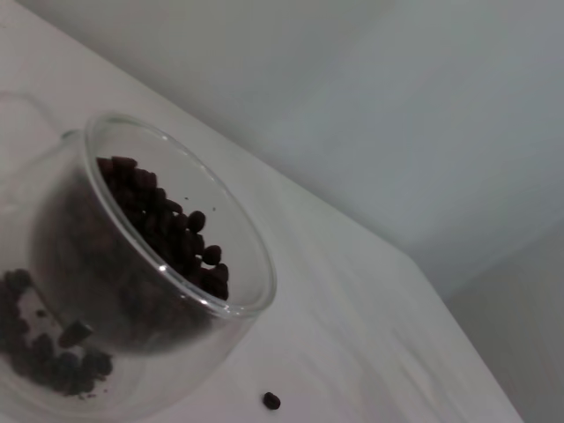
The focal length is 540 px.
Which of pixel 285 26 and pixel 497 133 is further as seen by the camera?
pixel 497 133

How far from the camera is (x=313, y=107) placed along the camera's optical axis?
23.04 inches

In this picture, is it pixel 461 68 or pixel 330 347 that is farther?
pixel 461 68

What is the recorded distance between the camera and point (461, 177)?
778 mm

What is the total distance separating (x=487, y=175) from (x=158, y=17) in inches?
21.59

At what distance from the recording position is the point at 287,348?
0.379m

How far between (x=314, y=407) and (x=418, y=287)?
1.622 feet

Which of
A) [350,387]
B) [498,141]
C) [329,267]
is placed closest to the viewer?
[350,387]

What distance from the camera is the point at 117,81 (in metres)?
0.450

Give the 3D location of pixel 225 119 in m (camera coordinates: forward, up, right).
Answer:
(0.553, 0.098, -0.053)

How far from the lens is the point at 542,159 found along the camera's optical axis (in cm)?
81.3

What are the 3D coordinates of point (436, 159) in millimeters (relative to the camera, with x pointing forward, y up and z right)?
(728, 74, 217)

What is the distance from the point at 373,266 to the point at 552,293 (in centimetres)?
44.4

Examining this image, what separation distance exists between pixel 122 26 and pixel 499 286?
2.710 feet

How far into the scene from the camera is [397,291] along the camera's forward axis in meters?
0.702

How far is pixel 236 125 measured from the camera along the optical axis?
0.566m

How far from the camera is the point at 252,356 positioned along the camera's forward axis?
338 mm

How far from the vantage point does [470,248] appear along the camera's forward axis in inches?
37.46

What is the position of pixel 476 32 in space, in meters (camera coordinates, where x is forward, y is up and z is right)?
(0.574, 0.193, 0.212)

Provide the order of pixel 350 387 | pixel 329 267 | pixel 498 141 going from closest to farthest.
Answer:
pixel 350 387, pixel 329 267, pixel 498 141

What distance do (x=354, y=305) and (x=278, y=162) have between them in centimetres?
19.1

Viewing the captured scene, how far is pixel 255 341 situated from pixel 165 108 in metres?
0.245

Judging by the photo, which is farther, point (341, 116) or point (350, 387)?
point (341, 116)
